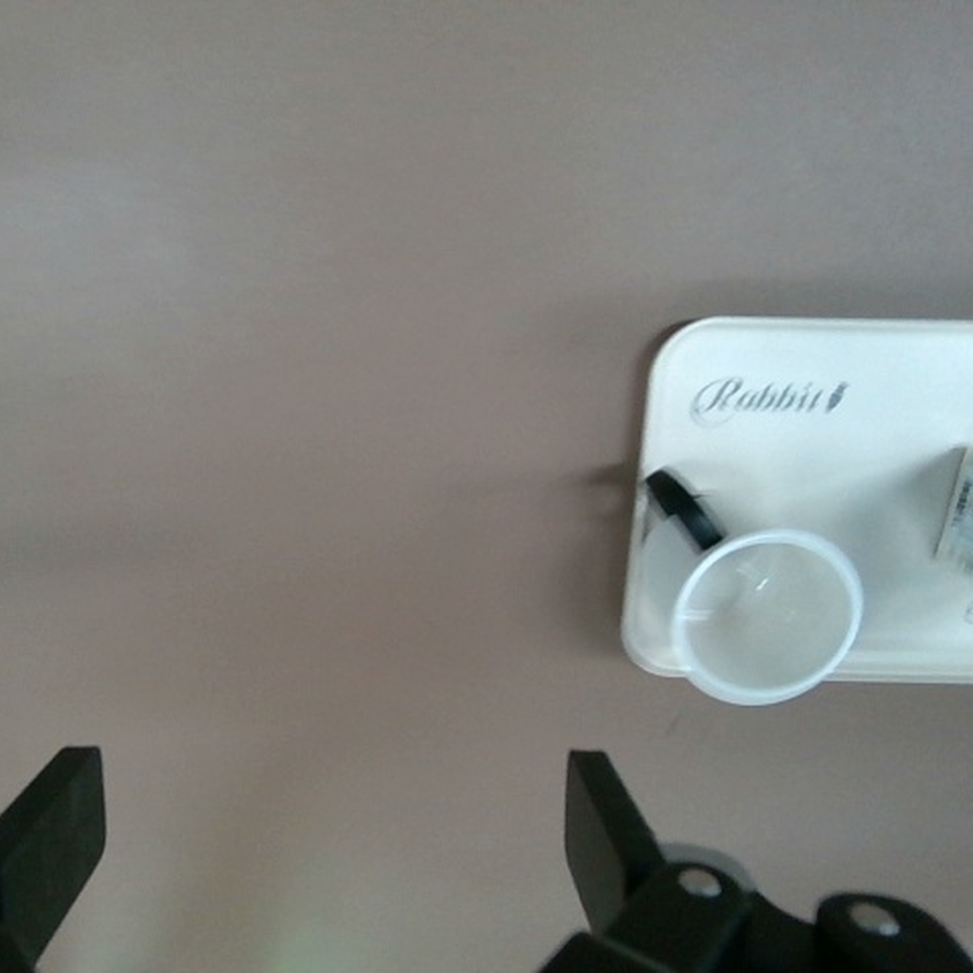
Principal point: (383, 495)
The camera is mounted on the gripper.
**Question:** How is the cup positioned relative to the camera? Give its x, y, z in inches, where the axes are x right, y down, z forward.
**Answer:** (9.1, 2.9, 18.7)

